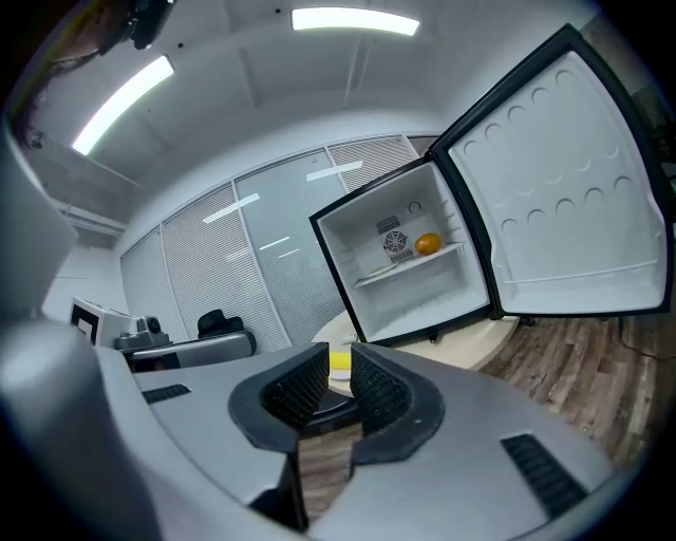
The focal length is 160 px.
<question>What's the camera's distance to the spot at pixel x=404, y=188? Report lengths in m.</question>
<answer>Approx. 0.443 metres.</answer>
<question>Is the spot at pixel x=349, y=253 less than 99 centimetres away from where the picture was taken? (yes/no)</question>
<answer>Yes.</answer>
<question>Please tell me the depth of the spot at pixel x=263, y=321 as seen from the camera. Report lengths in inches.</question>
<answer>Approx. 53.9 inches.</answer>
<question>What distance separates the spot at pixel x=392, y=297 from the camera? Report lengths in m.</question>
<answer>Approx. 0.612 metres.</answer>
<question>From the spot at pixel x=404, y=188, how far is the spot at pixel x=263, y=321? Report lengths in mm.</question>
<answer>Approx. 1499 millimetres.</answer>
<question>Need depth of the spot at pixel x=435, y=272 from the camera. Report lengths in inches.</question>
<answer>Approx. 21.5 inches.</answer>
